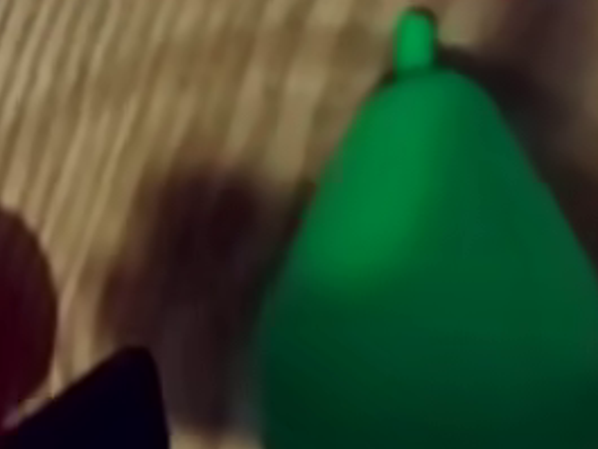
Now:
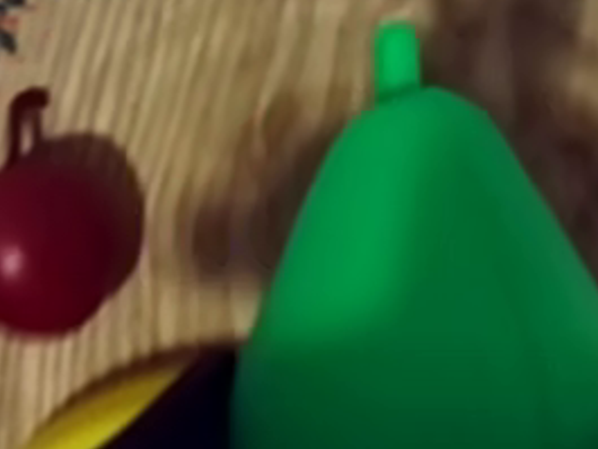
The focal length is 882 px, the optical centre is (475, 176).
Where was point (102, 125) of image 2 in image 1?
[11, 198]
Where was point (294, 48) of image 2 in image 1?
[255, 128]
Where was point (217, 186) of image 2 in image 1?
[149, 292]
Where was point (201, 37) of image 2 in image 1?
[138, 100]
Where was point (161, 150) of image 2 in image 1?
[81, 239]
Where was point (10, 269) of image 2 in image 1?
out of view
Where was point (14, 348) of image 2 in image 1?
out of view
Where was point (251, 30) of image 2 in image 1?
[201, 99]
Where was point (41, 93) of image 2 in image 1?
out of view
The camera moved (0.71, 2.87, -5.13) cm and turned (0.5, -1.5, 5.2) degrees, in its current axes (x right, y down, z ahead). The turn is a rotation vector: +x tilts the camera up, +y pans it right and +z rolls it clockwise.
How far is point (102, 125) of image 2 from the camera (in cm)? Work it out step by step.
Same point in image 1: (11, 198)
Lens distortion: too large to triangulate
Estimated depth ≈ 22.0 cm
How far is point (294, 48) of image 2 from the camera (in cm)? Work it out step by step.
Same point in image 1: (255, 128)
Lens distortion: small
Corrected for the turn = (255, 128) rotated by (-0.5, 1.5, -5.2) degrees = (276, 155)
Shift in y = 155 - 48 = 107 px
Pixels from centre = 155 - 176 = -21 px
Depth = (focal length · move down - pixels from centre · move ahead) / shift = (882 · 2.87 - (-21) · (-5.13)) / 107 = (2531.34 - 107.73) / 107 = 2423.61 / 107 = 22.7 cm
